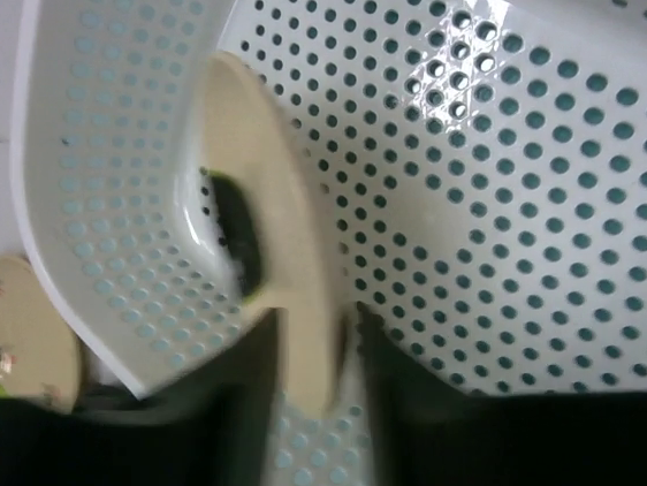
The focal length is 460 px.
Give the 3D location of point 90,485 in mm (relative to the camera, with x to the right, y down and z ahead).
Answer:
(-20, 21, 39)

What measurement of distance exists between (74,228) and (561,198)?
0.233m

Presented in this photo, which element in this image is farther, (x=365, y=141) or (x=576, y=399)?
(x=365, y=141)

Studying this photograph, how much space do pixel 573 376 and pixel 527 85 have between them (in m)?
0.123

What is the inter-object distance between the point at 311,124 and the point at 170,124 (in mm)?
88

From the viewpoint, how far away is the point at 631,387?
7.01 inches

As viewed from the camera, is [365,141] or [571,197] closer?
[571,197]

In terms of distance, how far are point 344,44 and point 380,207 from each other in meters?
0.079

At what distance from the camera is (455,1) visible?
0.619ft

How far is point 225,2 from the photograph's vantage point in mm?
238

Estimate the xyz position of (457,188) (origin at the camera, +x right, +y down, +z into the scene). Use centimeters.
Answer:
(6.0, -2.4, 20.1)

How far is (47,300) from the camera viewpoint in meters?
0.385

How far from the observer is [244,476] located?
8.1 centimetres

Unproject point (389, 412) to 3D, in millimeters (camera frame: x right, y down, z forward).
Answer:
(10, 25, 65)

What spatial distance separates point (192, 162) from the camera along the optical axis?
0.897ft

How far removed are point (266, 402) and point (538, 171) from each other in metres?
0.145

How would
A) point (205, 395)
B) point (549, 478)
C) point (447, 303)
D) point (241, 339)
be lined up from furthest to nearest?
point (447, 303)
point (241, 339)
point (205, 395)
point (549, 478)

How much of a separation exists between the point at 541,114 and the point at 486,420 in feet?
0.585

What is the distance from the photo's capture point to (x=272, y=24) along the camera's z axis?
233 millimetres

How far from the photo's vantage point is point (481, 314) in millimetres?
205

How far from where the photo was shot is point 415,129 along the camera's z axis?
20.6 centimetres

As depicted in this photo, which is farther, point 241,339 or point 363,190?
point 363,190

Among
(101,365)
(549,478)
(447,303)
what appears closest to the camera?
(549,478)
